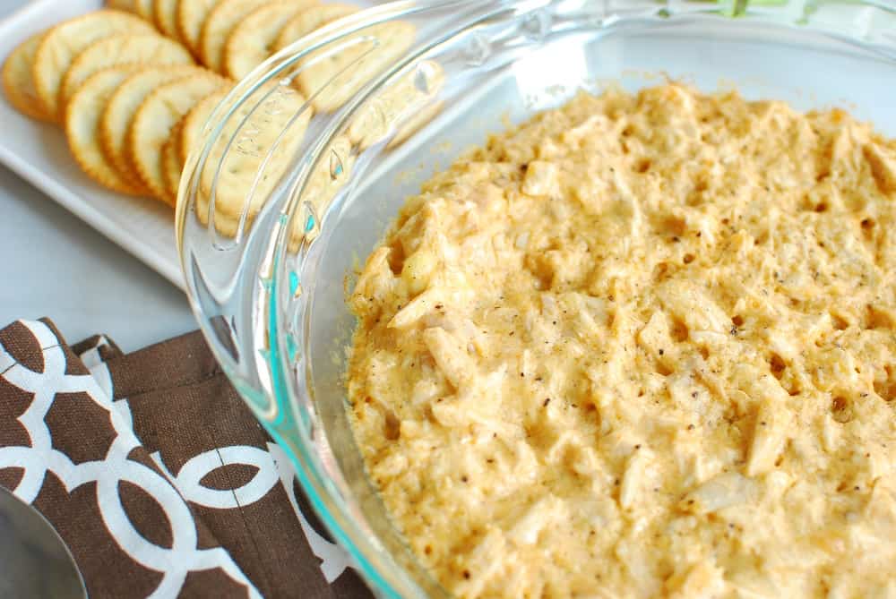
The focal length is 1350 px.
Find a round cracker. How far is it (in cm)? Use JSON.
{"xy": [249, 154], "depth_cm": 39.4}
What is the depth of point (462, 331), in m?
0.37
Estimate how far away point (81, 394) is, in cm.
39.9
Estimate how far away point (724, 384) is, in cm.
36.6
